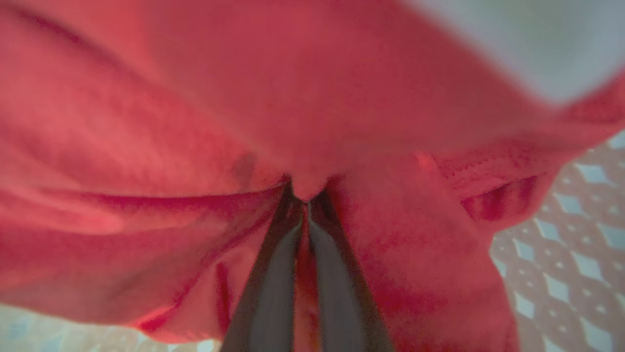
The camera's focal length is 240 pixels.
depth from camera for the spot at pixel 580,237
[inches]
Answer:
3.8
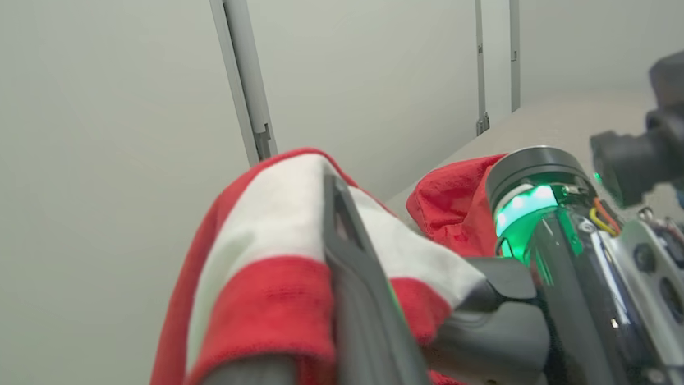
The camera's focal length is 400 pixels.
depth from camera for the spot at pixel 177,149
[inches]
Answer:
25.8
